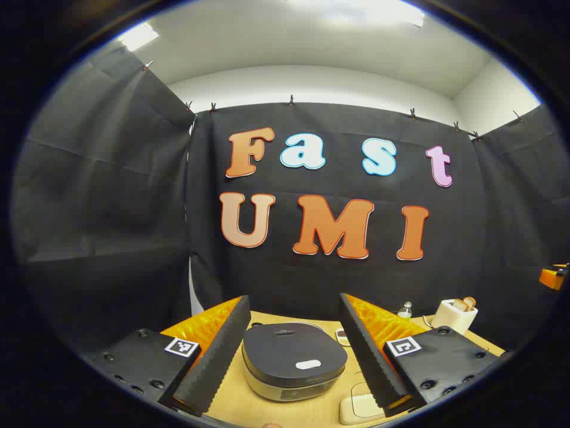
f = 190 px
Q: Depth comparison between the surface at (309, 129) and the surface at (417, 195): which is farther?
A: surface at (309, 129)
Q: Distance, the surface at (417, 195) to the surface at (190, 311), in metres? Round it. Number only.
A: 1.59
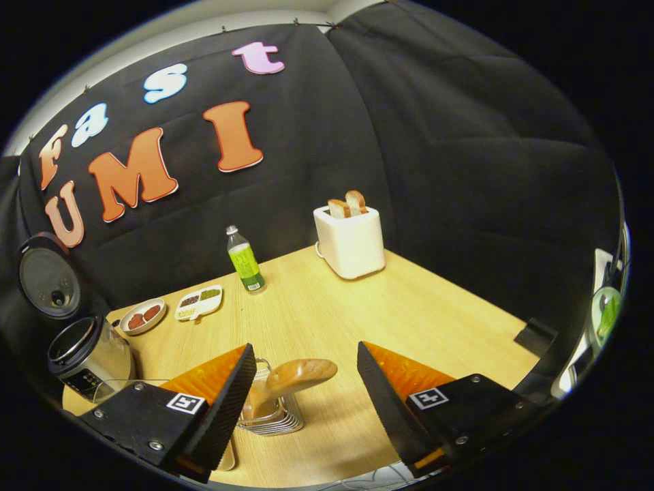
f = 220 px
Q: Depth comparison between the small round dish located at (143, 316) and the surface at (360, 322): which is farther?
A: small round dish located at (143, 316)
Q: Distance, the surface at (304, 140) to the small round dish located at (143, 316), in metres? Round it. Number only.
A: 0.94
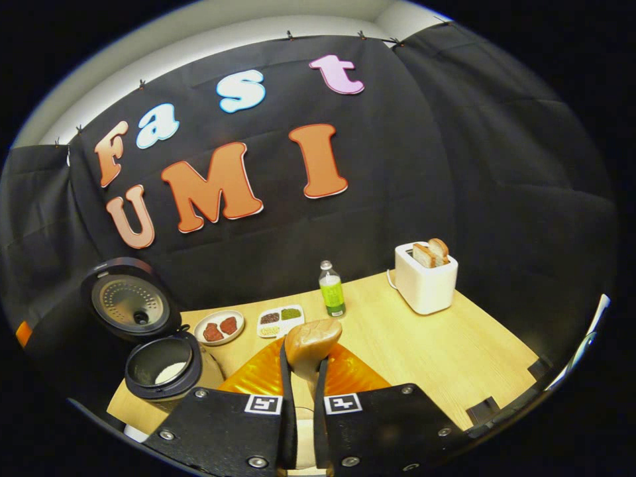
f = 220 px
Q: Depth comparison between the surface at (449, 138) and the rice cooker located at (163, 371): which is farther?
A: surface at (449, 138)
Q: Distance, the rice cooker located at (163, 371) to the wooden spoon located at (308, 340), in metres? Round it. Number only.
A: 0.58
